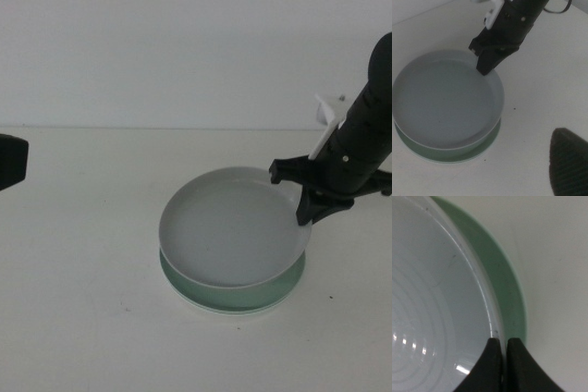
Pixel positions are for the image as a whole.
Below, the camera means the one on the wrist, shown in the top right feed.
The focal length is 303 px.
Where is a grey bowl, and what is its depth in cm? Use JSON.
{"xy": [447, 95], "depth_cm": 51.9}
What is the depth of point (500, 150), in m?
0.514
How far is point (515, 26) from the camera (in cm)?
43.7
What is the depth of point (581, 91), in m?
0.605
